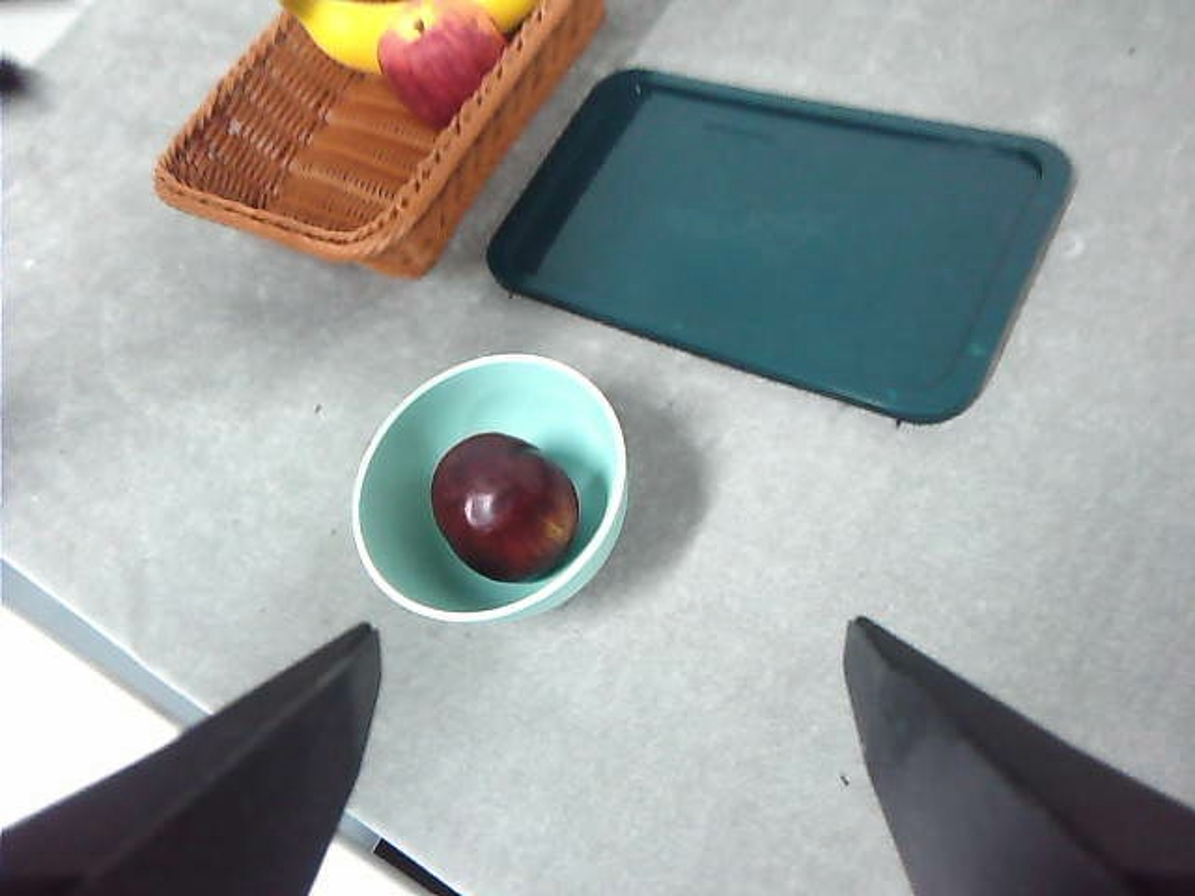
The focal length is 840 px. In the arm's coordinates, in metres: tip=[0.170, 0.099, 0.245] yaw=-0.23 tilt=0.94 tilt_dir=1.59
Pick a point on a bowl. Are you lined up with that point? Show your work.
Bowl: pixel (402, 450)
Spot straight below the gripper: (799, 826)
Error right in the image ≈ -0.160 m
Error up in the image ≈ 0.157 m
Image right, in the arm's axes = (cos(yaw), sin(yaw)) = (cos(-0.23), sin(-0.23)) = (0.974, -0.228)
Image up, in the arm's axes = (-sin(yaw), cos(yaw)) = (0.228, 0.974)
Move = error right × image right + error up × image up = -0.160 × (0.974, -0.228) + 0.157 × (0.228, 0.974) = (-0.120, 0.189) m
Target = tip + move = (0.170, 0.099) + (-0.120, 0.189) = (0.050, 0.288) m
Distance to move = √((-0.120)² + 0.189²) = 0.224 m
Lined up (within 0.02 m)? 0.224 ≥ 0.02, so no
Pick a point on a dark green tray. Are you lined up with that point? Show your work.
Dark green tray: pixel (785, 232)
Spot straight below the gripper: (799, 826)
Error right in the image ≈ 0.022 m
Error up in the image ≈ 0.273 m
Image right, in the arm's axes = (cos(yaw), sin(yaw)) = (cos(-0.23), sin(-0.23)) = (0.974, -0.228)
Image up, in the arm's axes = (-sin(yaw), cos(yaw)) = (0.228, 0.974)
Move = error right × image right + error up × image up = 0.022 × (0.974, -0.228) + 0.273 × (0.228, 0.974) = (0.084, 0.261) m
Target = tip + move = (0.170, 0.099) + (0.084, 0.261) = (0.254, 0.360) m
Distance to move = √(0.084² + 0.261²) = 0.274 m
Lined up (within 0.02 m)? 0.274 ≥ 0.02, so no
